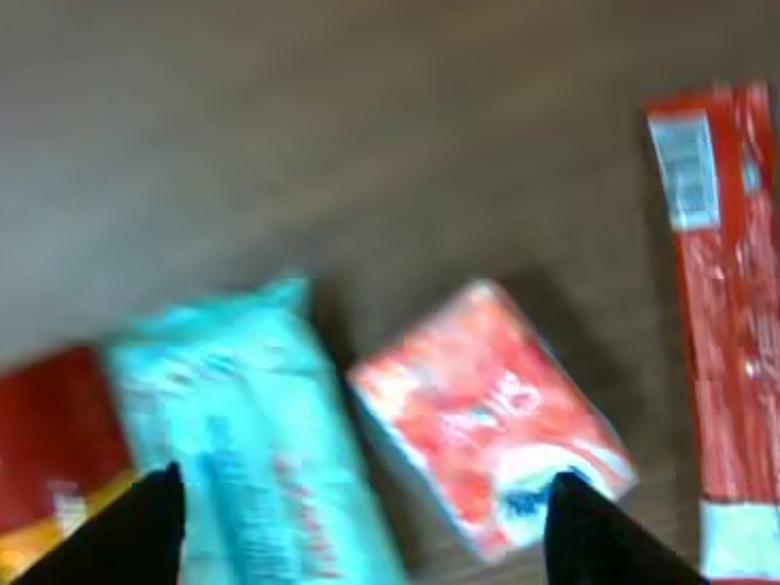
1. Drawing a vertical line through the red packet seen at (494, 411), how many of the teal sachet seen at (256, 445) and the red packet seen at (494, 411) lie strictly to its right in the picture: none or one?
none
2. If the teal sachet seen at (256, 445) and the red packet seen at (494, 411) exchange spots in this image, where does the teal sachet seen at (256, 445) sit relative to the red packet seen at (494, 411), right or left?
right
